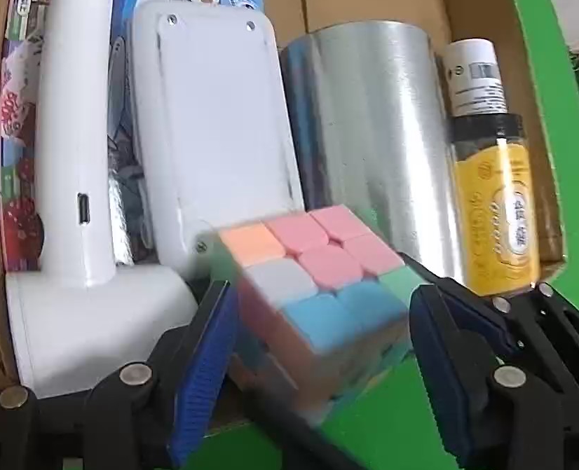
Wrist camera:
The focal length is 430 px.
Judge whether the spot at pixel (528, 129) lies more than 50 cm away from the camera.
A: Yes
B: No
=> B
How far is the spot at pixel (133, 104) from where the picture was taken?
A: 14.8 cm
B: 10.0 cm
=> A
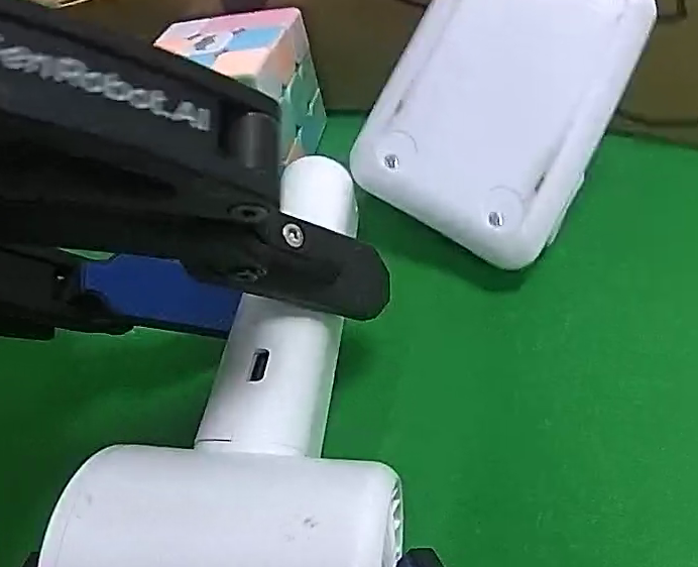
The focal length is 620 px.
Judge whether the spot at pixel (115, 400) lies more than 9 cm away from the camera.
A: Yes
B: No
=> A
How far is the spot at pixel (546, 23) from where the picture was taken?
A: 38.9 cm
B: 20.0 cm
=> B
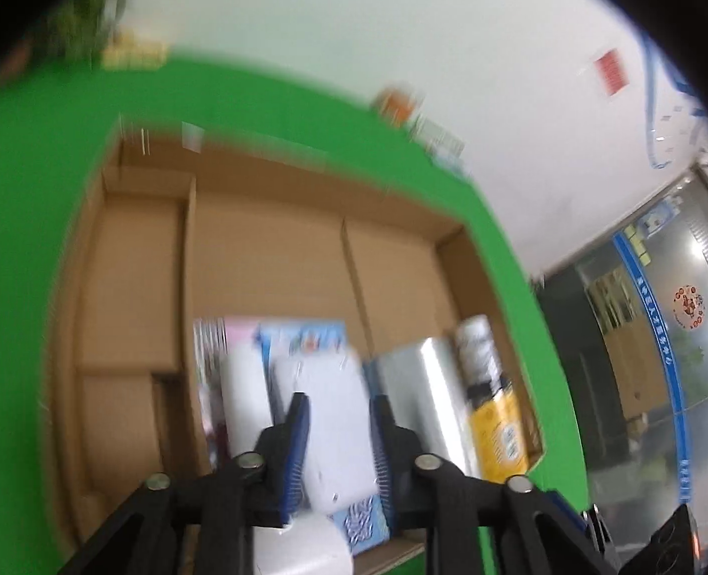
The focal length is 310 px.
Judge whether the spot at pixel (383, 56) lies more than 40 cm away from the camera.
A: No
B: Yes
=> B
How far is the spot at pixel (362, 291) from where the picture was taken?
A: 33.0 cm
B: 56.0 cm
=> A
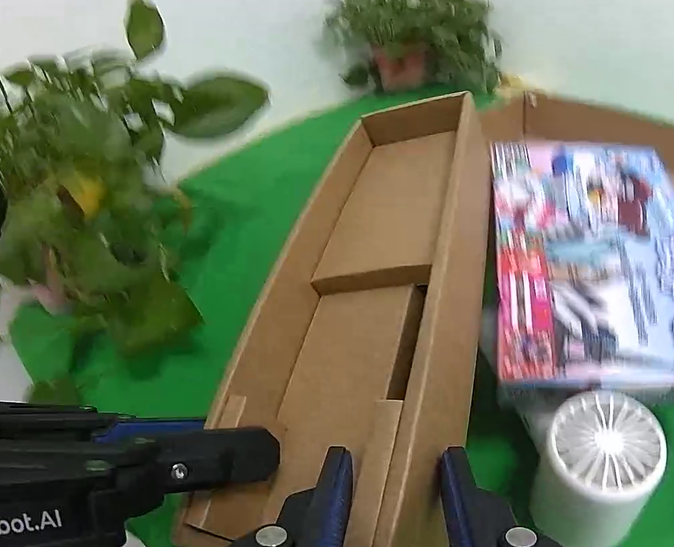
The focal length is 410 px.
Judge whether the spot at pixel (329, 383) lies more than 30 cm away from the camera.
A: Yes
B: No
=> B
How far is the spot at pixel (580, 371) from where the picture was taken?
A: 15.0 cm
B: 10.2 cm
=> A
